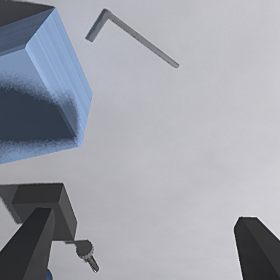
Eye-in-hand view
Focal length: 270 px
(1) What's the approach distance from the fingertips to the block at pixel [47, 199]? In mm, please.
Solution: 86 millimetres forward.
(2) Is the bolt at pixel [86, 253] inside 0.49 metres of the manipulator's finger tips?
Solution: Yes
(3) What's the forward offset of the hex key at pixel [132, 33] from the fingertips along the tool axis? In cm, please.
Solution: Estimated 10 centimetres.
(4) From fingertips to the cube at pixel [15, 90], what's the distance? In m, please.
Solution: Estimated at 0.08 metres.
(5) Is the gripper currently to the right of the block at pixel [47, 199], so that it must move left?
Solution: Yes
